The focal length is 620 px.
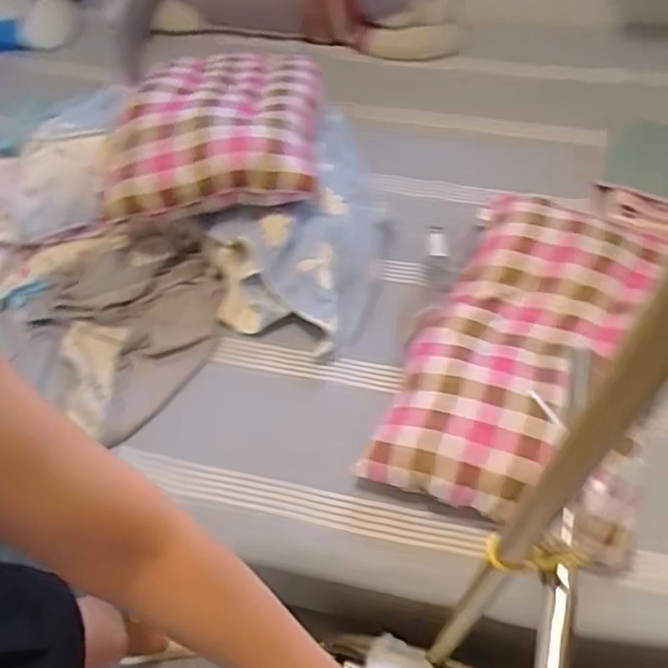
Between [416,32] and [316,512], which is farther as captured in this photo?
[416,32]

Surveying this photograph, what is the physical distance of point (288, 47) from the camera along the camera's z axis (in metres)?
1.589

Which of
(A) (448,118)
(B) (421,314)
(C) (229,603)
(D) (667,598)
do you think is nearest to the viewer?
(C) (229,603)

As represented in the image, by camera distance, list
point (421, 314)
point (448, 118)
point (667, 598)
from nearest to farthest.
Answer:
point (667, 598)
point (421, 314)
point (448, 118)

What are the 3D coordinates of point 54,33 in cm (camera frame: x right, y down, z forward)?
(-72.3, -77.7, 161.4)

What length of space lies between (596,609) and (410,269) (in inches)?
24.61

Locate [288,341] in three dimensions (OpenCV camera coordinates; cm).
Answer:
(-7.9, 1.2, 109.2)

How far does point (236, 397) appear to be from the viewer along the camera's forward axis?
1206 millimetres

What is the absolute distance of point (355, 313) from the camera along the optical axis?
1.054 meters

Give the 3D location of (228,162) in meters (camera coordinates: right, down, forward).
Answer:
(-0.177, -0.290, 1.051)

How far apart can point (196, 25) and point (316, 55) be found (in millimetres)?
347

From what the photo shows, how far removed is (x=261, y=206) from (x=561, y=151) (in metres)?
0.745

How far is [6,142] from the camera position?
1348 mm

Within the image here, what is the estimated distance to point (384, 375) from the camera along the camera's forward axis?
1.055m

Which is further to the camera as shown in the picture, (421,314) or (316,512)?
(421,314)

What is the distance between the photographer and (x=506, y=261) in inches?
41.65

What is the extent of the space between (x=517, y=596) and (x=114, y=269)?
848 millimetres

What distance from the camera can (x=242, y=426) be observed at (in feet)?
3.932

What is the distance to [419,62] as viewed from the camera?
1.585 metres

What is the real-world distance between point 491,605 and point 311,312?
527mm

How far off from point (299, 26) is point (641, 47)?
2.925 ft

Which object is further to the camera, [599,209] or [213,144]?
[599,209]

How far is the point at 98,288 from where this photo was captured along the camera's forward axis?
1.128 meters
